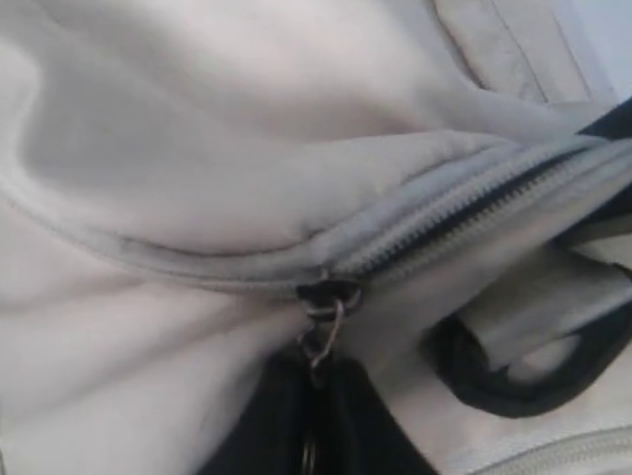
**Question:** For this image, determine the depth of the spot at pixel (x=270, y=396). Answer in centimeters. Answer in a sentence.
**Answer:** The distance from the camera to the spot at pixel (x=270, y=396) is 10.0 cm.

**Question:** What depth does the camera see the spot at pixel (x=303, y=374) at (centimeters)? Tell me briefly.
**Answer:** The depth of the spot at pixel (x=303, y=374) is 10.9 cm.

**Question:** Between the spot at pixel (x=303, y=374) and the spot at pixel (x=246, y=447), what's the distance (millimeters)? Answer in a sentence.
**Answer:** Measured in 3D, the distance from the spot at pixel (x=303, y=374) to the spot at pixel (x=246, y=447) is 24 mm.

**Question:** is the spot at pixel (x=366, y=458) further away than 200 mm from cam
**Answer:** No

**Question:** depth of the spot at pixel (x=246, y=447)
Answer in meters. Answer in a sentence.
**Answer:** Along the camera's viewing axis, the spot at pixel (x=246, y=447) is 0.086 m out.

